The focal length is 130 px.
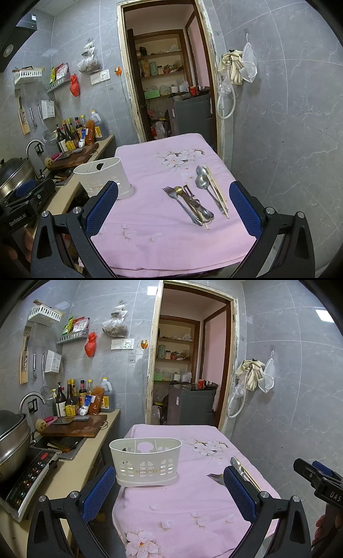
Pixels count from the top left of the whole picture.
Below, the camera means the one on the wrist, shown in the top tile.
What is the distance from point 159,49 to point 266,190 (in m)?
2.504

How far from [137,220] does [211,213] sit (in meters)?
0.193

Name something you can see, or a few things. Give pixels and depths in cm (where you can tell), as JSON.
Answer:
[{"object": "fork", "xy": [182, 205], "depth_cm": 33.4}, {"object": "grey tiled wall", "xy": [289, 128]}, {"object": "peeler", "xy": [190, 196], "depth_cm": 36.4}, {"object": "gold spoon", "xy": [179, 189], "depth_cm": 38.2}]

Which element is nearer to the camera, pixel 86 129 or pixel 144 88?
pixel 86 129

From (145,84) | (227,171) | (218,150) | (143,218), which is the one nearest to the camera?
(143,218)

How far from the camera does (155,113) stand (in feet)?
7.192

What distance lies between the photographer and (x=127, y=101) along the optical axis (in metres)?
0.970

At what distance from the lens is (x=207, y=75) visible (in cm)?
150.7

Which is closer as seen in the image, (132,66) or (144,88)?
(132,66)

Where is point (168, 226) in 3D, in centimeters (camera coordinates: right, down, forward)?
(-0.9, 19.5, 26.5)

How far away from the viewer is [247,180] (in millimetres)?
1000

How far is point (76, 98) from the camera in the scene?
2.862 ft

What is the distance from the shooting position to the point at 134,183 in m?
0.460

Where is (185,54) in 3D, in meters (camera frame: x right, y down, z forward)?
(0.219, -1.517, 1.851)

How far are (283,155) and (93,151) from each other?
1.162 metres

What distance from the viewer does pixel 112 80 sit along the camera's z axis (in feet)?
2.869

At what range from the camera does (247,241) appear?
0.191 meters

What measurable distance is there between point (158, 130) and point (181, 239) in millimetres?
1820
